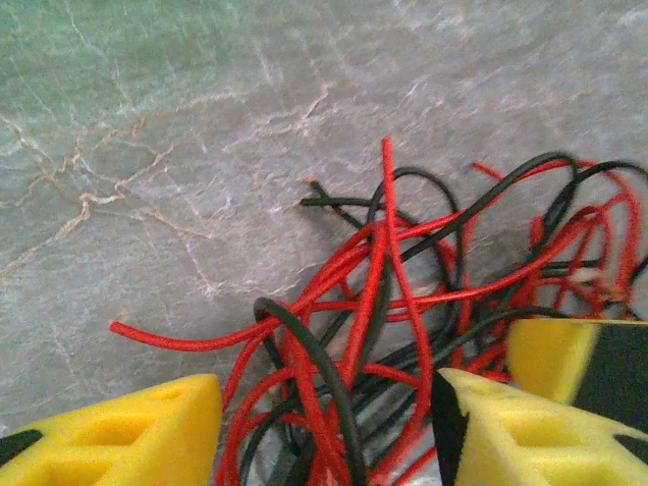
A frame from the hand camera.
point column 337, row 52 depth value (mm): 181
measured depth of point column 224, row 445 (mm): 136
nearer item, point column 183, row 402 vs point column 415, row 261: point column 183, row 402
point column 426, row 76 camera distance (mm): 192
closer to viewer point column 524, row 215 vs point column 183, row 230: point column 183, row 230
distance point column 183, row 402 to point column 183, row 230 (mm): 84
